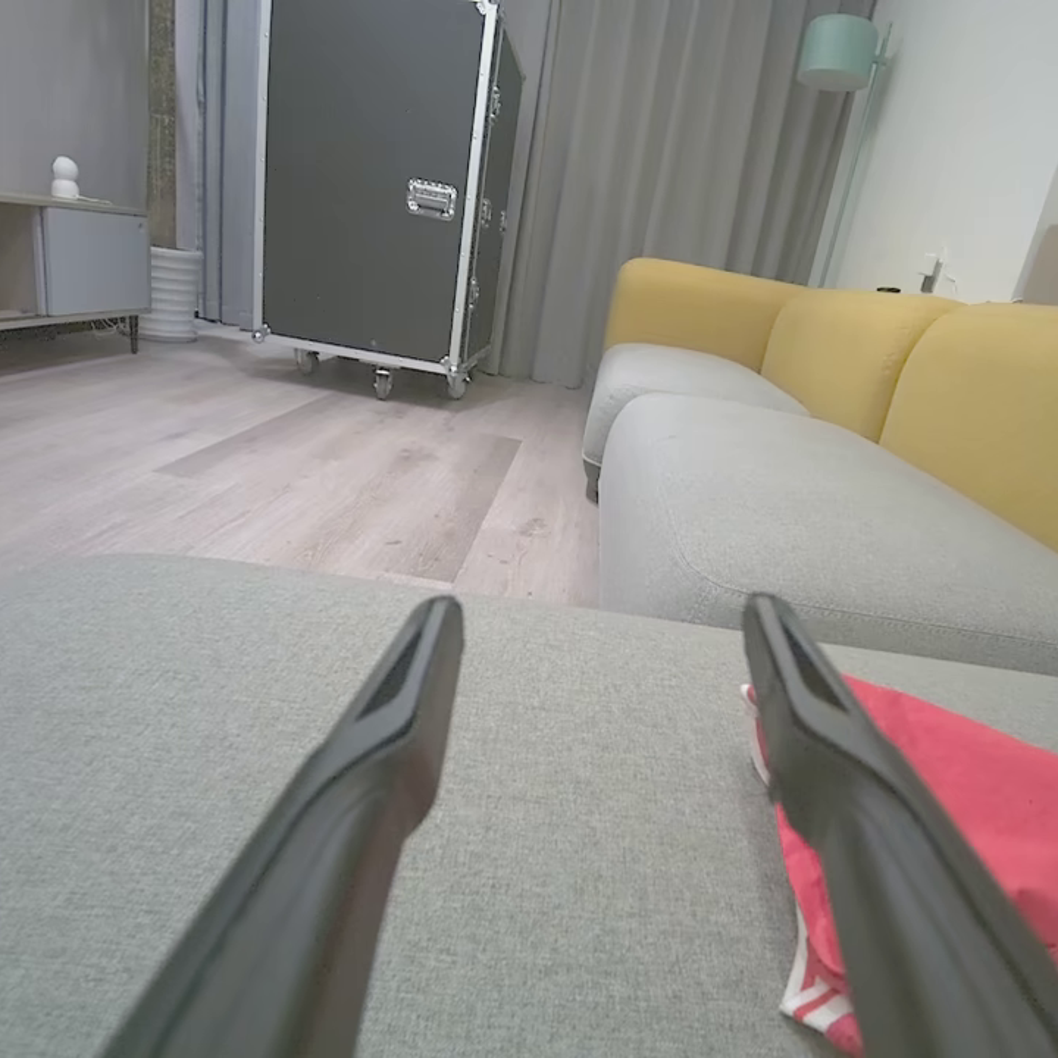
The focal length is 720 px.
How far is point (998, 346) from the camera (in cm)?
127.7
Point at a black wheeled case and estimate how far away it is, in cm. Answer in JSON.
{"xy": [371, 178], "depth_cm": 233.3}
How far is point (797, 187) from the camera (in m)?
3.416
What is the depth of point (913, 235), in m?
2.409
